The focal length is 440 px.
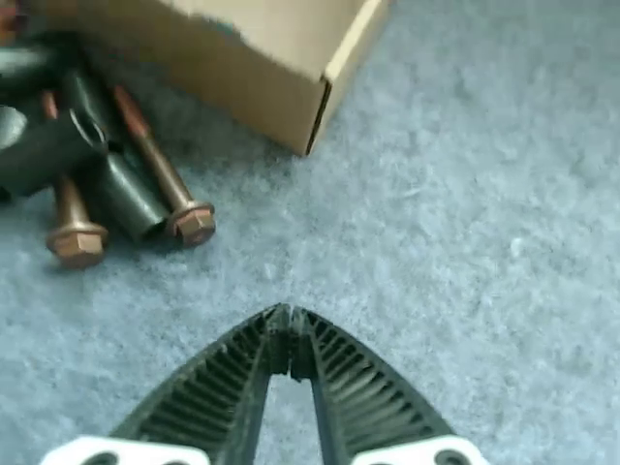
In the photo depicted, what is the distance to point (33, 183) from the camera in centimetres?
15.2

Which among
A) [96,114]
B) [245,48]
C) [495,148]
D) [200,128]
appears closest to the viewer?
[245,48]

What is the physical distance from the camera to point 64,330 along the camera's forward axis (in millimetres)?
157

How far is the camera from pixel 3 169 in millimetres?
150

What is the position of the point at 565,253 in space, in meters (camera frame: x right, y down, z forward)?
(0.115, 0.010, 0.207)

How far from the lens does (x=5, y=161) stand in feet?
0.494

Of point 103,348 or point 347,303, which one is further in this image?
point 347,303

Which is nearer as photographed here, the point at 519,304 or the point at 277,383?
the point at 277,383

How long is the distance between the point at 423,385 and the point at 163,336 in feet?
0.339

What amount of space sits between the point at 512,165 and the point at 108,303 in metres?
0.191

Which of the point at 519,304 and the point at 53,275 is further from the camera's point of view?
the point at 519,304

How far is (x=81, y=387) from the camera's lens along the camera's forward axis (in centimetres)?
15.2

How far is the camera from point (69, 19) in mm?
182

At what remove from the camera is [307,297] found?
0.177m

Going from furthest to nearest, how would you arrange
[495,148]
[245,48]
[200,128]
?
[495,148] > [200,128] > [245,48]

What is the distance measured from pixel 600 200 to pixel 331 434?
7.98 inches

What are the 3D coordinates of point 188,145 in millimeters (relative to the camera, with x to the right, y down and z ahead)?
(-57, -37, 186)

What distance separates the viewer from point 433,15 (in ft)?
0.765

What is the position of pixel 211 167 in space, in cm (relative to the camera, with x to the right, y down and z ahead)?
(-4.7, -2.8, 18.5)

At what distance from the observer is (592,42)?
0.251 metres

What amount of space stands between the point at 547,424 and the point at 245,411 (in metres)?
0.149

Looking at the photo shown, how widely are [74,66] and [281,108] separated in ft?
0.280

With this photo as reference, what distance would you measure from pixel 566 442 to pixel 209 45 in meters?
0.209
